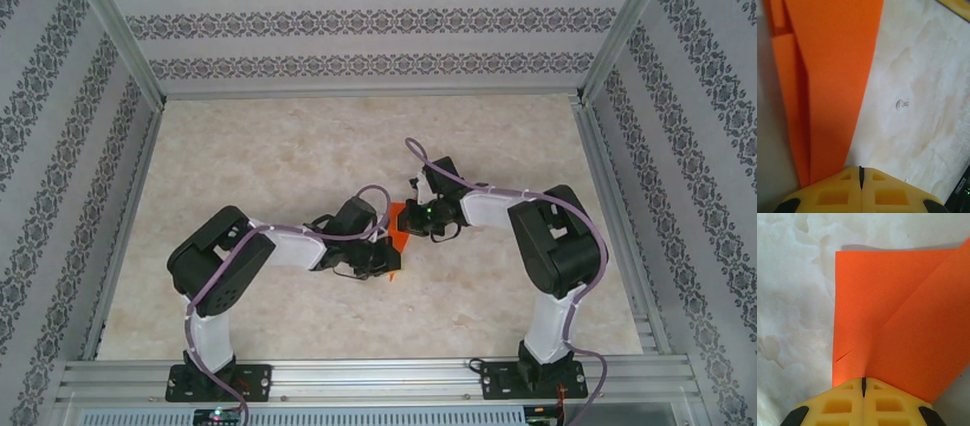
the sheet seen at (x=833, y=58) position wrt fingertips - 0 inches to the left, 2 inches up, 0 inches back
